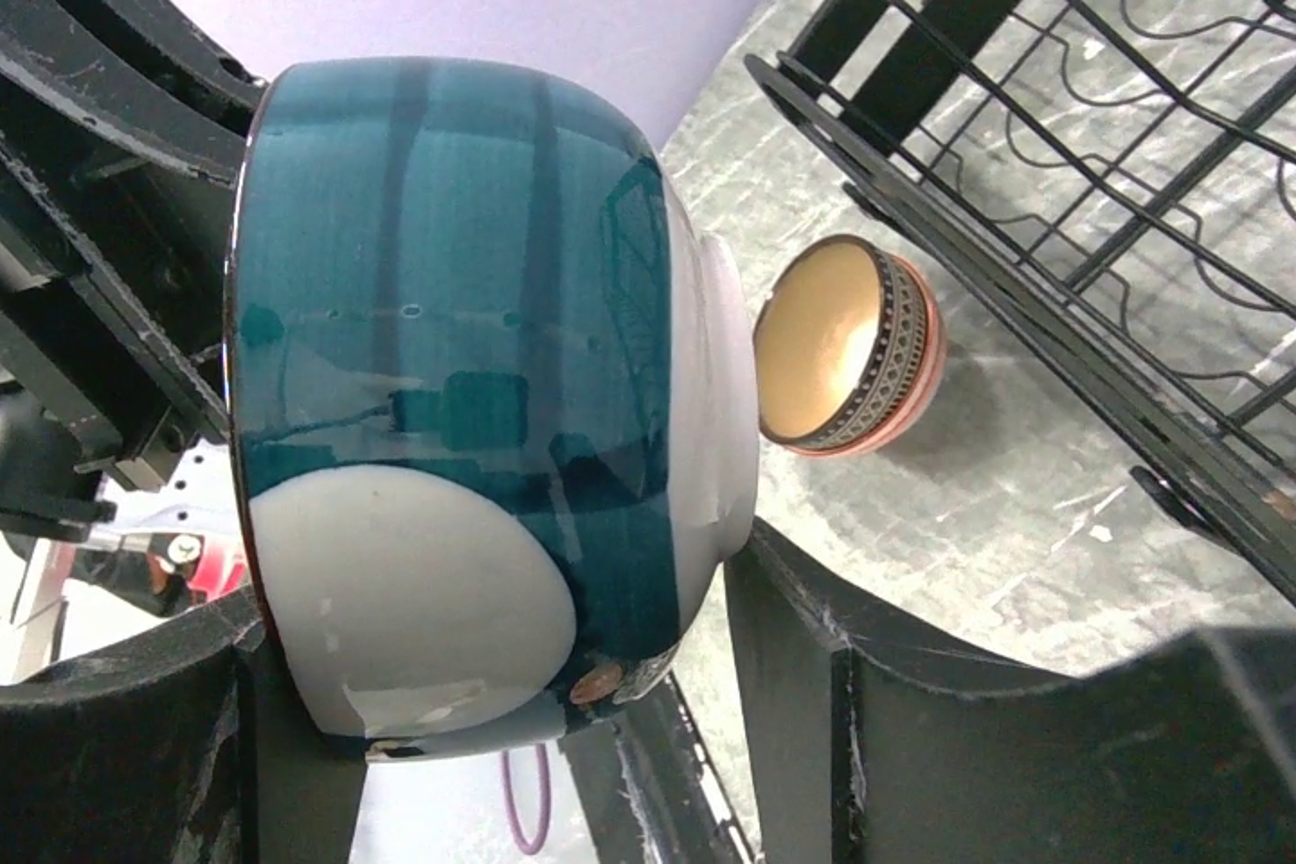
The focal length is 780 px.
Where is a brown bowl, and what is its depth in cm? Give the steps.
Pixel: (850, 324)
Opposite edges: (849, 236), (849, 454)
Span in pixels = 454 - 236 = 218 px
Real span: about 11.0 cm
Depth = focal length * real span / span in pixels = 780 * 11.0 / 218 = 39.4 cm
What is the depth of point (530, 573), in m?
0.088
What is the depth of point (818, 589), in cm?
10.0
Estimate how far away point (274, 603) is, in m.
0.086
